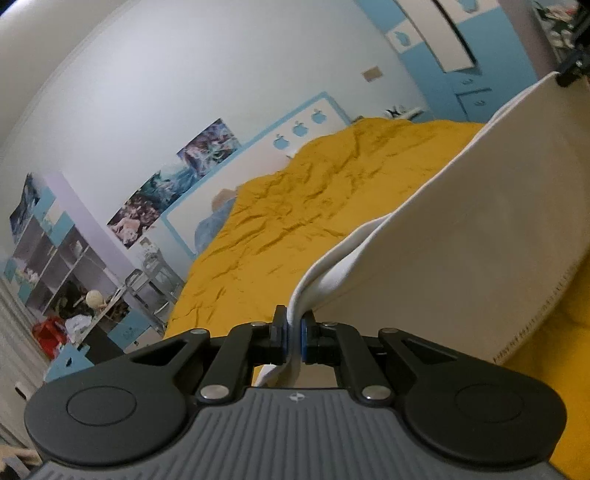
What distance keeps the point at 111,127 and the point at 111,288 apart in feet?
4.23

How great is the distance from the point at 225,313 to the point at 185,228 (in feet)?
4.42

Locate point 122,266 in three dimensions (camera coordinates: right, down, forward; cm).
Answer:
(-139.0, 15.2, 190.3)

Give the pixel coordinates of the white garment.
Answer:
(461, 236)

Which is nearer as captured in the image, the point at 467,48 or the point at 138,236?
the point at 467,48

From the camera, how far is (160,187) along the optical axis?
1.88m

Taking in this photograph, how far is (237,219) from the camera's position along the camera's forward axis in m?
1.46

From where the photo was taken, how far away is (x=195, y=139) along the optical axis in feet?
5.98

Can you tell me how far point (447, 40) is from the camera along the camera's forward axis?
3.990 feet

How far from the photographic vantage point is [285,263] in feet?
2.77

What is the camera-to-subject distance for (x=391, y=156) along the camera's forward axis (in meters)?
1.00

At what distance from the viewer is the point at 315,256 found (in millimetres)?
738

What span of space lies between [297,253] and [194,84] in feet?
5.50

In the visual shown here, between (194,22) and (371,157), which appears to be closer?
(371,157)

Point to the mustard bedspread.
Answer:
(313, 207)

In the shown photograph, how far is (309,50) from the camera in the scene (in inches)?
67.63

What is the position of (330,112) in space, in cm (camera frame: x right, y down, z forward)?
(26.2, -99.2, 183.4)

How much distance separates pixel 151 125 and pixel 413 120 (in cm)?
188.5

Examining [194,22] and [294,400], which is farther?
[194,22]
